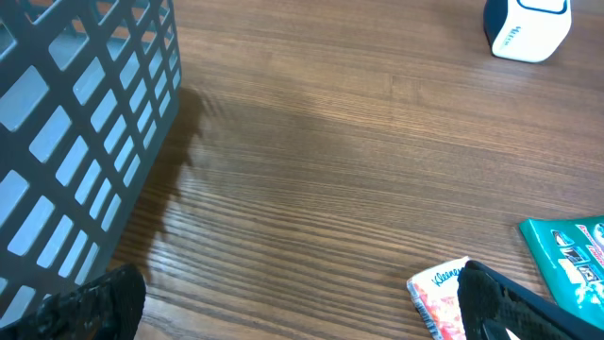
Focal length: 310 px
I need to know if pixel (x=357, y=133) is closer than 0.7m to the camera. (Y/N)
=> Y
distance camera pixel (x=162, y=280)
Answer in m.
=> Looks like 0.243m.
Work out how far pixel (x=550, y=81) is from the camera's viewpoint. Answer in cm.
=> I'd estimate 43.8cm.
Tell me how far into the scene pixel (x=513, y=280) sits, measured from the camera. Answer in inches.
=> Roughly 10.7in.
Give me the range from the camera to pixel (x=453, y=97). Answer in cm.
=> About 39.8cm.
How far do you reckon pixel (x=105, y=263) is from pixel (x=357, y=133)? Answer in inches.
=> Best guess: 10.4in.
